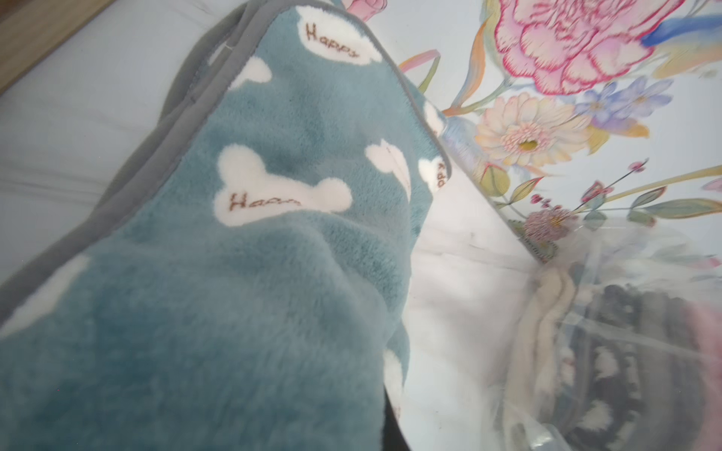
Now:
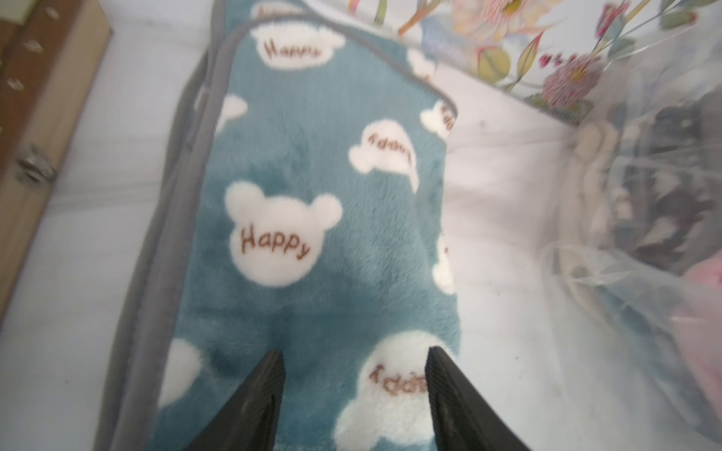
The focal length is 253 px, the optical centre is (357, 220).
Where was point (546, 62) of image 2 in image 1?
[537, 201]
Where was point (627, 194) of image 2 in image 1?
[573, 358]
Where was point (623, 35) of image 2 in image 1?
[600, 209]
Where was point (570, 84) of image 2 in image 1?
[547, 226]
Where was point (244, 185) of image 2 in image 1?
moved
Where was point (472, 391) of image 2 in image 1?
on the gripper
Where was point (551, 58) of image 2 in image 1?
[541, 199]
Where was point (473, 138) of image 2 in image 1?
[461, 246]
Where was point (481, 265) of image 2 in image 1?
[433, 389]
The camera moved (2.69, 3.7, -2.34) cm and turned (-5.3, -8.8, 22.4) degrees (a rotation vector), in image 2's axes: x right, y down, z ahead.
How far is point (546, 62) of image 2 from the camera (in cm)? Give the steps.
Same point in image 1: (537, 201)
Lens distortion: small, but non-square pixels can throw off triangulation
Depth by eye ≈ 38.6 cm
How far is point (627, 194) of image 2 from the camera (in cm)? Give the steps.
Same point in image 1: (573, 358)
Lens distortion: small, but non-square pixels can throw off triangulation
Depth by eye ≈ 28.3 cm
